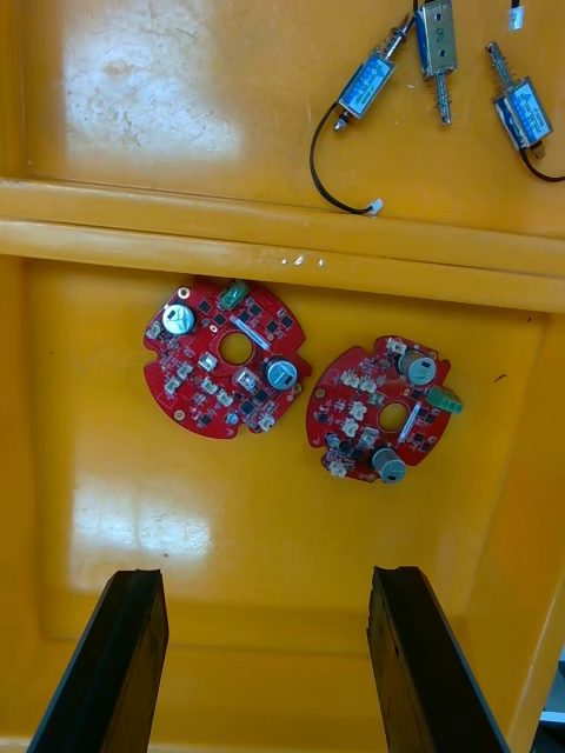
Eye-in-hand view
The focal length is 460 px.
- Image question: is the round red circuit board @ (x=188, y=374) up or down from the yellow bin @ (x=118, y=158)?
- down
- With fingers that open to 200 millimeters, is the round red circuit board @ (x=188, y=374) narrow enough for the gripper to close around it? Yes or no?
- yes
- Toward which side of the image, left or right, must the yellow bin @ (x=118, y=158) move to be horizontally centred?
- right
